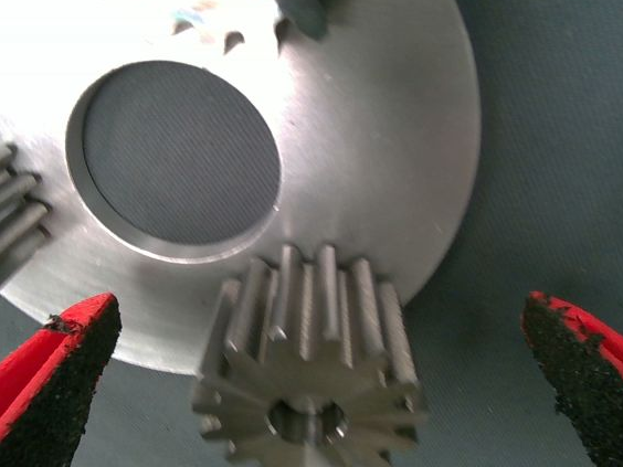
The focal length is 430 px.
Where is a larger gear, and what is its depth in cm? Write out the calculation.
Location: (309, 373)
Edges: (203, 355), (411, 355)
Size in pixels = 411 − 203 = 208 px
Physical size ≈ 4.4 cm
Depth = focal length × physical size / size in pixels = 430 × 4.4 / 208 = 9.1 cm
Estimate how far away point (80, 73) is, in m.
0.090
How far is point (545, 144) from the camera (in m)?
0.100
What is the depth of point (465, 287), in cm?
11.9
